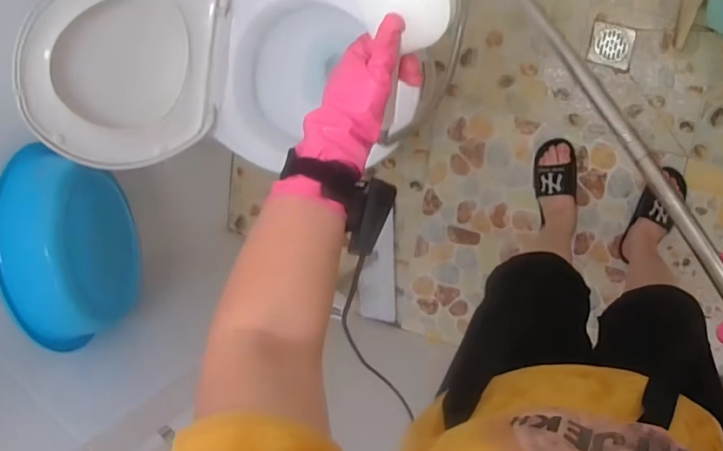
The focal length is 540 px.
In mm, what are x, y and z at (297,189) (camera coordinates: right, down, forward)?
(-52, -28, 430)

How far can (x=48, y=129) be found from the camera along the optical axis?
72.5 centimetres

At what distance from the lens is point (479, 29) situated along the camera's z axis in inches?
44.03

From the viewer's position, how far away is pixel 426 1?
41.2 centimetres

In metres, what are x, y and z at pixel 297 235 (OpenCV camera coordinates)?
(-0.049, 0.008, 0.410)

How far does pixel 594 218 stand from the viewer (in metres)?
1.127

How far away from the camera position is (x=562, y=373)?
441 millimetres

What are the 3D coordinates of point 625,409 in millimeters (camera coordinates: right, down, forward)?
(194, 149, 361)

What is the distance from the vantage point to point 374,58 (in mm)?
451

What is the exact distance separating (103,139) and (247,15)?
0.360 m

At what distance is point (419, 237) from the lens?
1.322 metres

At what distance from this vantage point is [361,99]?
460mm

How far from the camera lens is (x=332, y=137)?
0.451m

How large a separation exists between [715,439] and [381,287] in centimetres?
107.1
